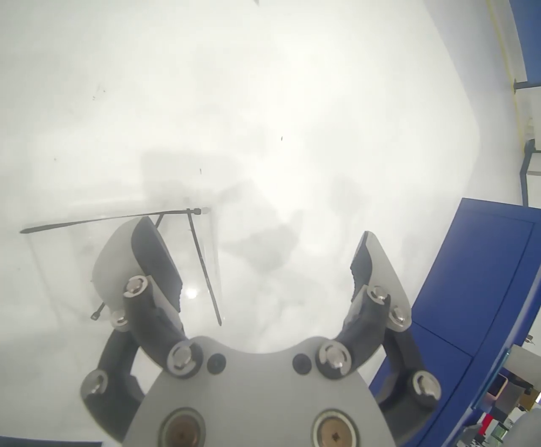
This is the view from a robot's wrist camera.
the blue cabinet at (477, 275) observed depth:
37 cm
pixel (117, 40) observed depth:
12 cm
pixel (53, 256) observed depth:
13 cm
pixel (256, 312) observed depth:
21 cm
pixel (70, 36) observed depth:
11 cm
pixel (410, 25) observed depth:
22 cm
